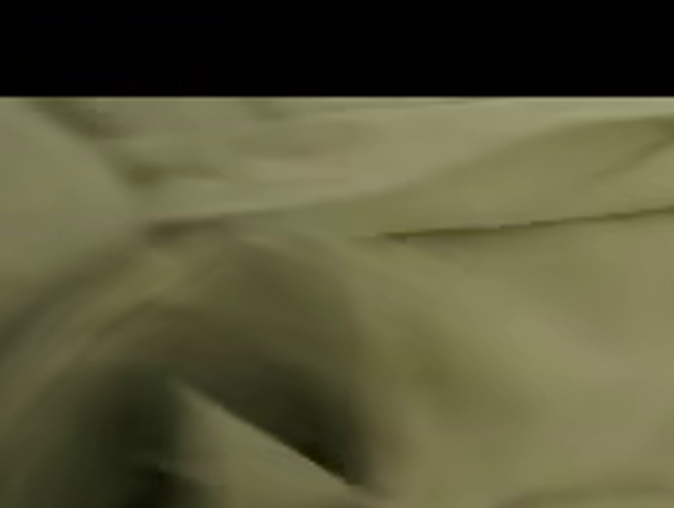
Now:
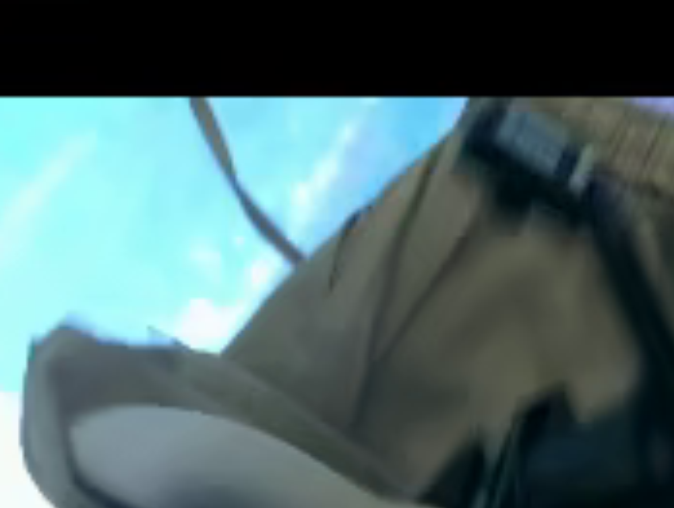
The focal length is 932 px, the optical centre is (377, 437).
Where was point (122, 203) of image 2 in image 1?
out of view
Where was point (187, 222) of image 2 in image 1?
out of view
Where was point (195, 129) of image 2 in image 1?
out of view
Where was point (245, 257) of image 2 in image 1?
out of view
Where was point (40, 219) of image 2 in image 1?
out of view
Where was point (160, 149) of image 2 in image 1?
out of view
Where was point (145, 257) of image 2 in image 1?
out of view
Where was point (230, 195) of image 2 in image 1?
out of view
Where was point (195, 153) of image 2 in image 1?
out of view
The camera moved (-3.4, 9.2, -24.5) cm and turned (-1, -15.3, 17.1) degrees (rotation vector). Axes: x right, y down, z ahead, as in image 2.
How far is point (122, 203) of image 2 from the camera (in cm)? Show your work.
In image 1: out of view, so can't triangulate
Depth by eye ≈ 47.0 cm
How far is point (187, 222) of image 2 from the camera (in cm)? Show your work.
In image 1: out of view, so can't triangulate
Depth by eye ≈ 47.5 cm
